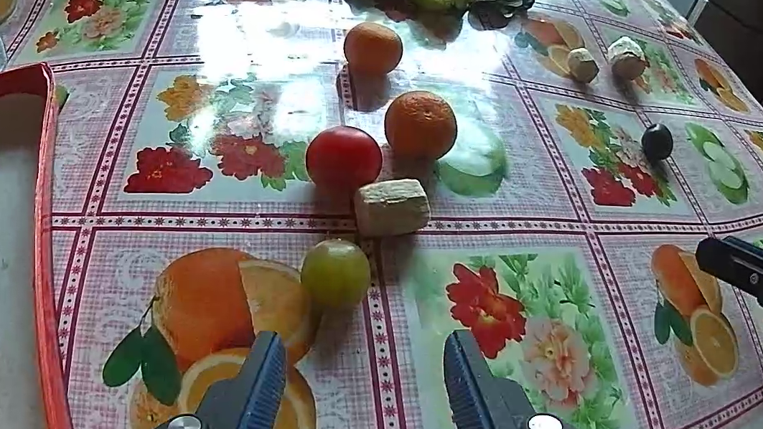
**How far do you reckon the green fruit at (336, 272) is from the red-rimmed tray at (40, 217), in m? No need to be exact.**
0.11 m

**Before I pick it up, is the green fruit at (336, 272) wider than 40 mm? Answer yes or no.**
no

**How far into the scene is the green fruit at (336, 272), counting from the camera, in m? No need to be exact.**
0.15 m

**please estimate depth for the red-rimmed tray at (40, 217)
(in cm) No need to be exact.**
13 cm

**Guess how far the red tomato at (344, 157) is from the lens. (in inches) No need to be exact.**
7 in

